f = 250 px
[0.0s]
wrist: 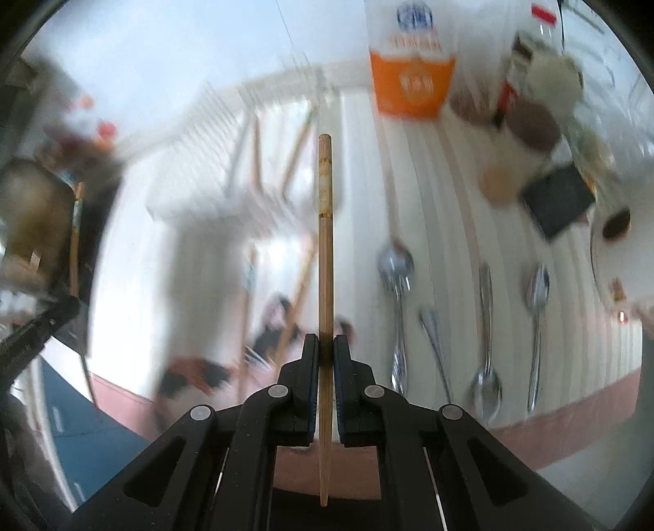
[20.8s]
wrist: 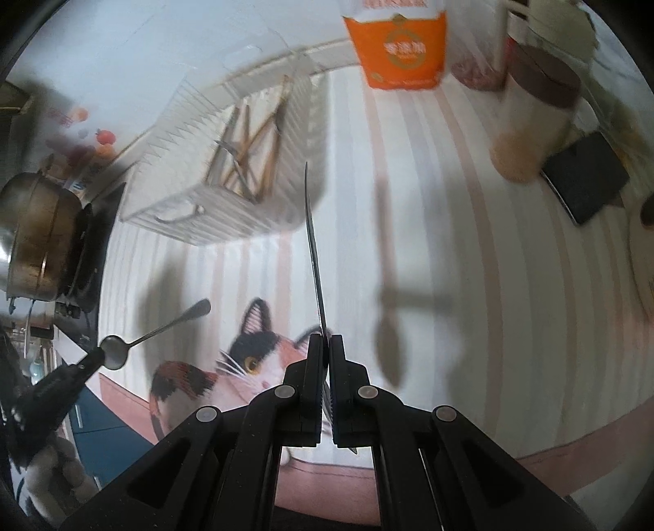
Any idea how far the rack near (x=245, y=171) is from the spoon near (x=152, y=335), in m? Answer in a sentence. Taking depth into account, the rack near (x=245, y=171) and the spoon near (x=152, y=335) are 0.247 metres apart.
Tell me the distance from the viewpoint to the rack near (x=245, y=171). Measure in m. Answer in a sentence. The image puts the rack near (x=245, y=171) at a depth of 0.268 metres.
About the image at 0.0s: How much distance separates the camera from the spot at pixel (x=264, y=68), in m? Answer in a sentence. Seen from the camera, the spot at pixel (x=264, y=68) lies at a depth of 0.294 metres.
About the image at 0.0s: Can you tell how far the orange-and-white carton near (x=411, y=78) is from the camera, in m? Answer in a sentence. The camera depth at the orange-and-white carton near (x=411, y=78) is 0.233 metres.
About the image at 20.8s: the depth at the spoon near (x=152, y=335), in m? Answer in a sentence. The spoon near (x=152, y=335) has a depth from the camera of 0.277 metres.
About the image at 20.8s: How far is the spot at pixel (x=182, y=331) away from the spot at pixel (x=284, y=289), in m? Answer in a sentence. The actual distance between the spot at pixel (x=182, y=331) and the spot at pixel (x=284, y=289) is close to 0.145 metres.
